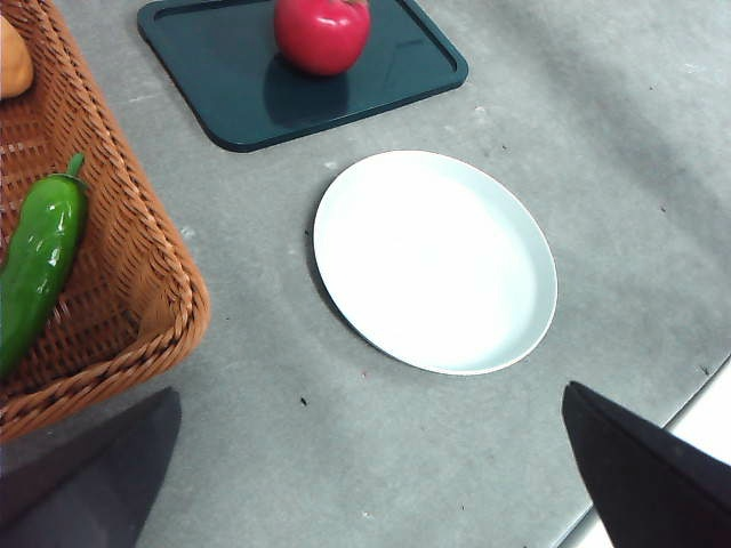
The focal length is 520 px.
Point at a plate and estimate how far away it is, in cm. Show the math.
Pixel: (435, 263)
Opposite edges: (319, 204), (551, 320)
Size in the image = sqrt((551 - 319)**2 + (320 - 204)**2) = 259 px
Physical size ~ 18.6 cm
Depth = focal length * physical size / size in the image = 520 * 18.6 / 259 = 37.3 cm
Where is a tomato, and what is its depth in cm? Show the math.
Pixel: (321, 34)
Opposite edges: (275, 37), (367, 37)
Size in the image = 367 - 275 = 92 px
Physical size ~ 7.4 cm
Depth = focal length * physical size / size in the image = 520 * 7.4 / 92 = 41.8 cm
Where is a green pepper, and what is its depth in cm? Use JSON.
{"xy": [43, 242], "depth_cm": 27.8}
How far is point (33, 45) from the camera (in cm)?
33.3
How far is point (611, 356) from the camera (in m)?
0.397
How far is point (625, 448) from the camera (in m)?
0.095
